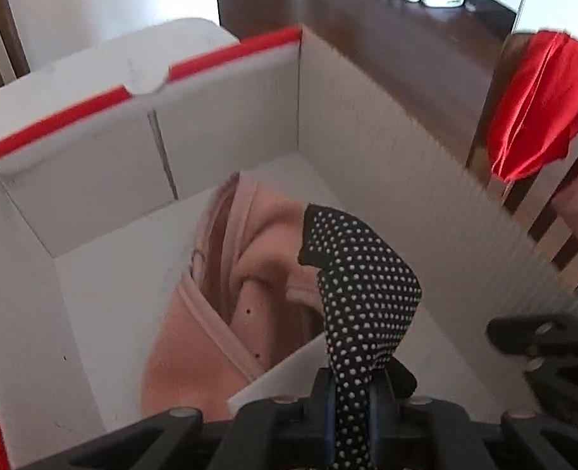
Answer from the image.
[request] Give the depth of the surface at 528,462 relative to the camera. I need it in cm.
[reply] 6.8 cm
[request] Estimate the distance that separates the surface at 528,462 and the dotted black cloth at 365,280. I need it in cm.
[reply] 8.7 cm
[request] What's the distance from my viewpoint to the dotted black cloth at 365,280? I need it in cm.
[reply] 14.9 cm
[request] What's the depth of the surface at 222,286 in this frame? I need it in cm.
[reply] 23.7 cm
